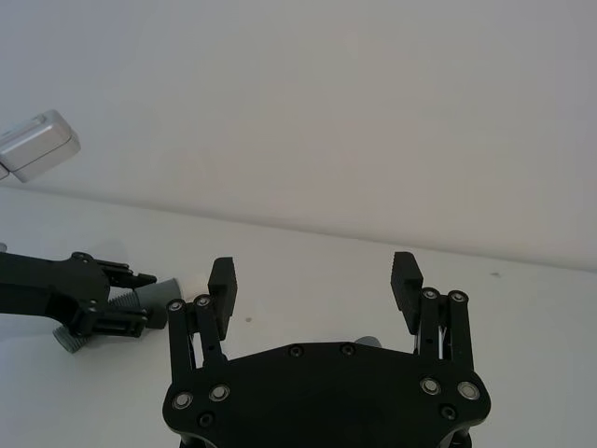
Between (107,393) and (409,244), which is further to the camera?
(409,244)

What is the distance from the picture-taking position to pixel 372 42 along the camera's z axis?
1.075 ft

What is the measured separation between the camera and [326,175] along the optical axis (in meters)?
0.421

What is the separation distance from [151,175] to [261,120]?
182 mm

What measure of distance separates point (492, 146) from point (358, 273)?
0.604ft

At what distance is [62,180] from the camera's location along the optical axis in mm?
523

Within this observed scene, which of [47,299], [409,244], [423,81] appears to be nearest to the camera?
[47,299]

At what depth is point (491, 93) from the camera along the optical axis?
0.328 meters

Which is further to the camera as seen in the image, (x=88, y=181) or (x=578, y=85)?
(x=88, y=181)

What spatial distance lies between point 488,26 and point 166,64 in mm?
313

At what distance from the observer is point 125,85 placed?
0.416 m

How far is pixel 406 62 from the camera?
33.1 cm

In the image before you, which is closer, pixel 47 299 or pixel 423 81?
pixel 47 299

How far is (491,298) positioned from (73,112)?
529 mm

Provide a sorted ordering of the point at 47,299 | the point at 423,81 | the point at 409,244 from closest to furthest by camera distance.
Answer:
the point at 47,299 → the point at 423,81 → the point at 409,244

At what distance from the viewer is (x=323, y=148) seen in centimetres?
40.2

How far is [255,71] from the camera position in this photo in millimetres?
372

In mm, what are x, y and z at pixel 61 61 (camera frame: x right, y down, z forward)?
(-273, -186, 414)

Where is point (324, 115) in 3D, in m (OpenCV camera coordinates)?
(0.025, -0.113, 0.380)

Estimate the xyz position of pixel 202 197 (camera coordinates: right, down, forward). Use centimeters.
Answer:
(-12.8, -3.5, 48.4)

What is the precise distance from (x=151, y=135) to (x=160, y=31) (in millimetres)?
124

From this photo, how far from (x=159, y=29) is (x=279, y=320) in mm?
316

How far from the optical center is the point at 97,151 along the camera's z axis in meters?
0.480
